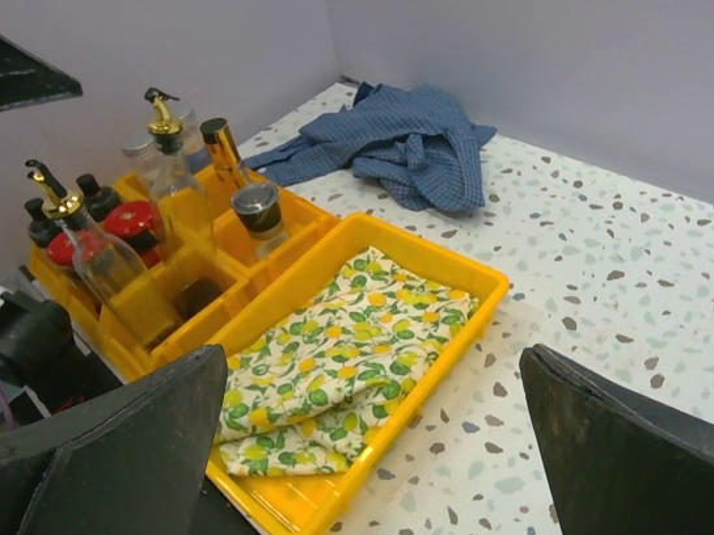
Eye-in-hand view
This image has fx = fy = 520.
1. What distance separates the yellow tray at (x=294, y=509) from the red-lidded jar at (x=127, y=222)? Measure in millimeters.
404mm
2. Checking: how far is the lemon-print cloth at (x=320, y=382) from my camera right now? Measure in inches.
21.4in
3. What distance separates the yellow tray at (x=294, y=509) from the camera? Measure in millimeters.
514mm
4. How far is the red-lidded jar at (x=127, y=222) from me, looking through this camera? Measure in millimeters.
645mm
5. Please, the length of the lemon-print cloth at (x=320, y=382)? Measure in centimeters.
32.5cm
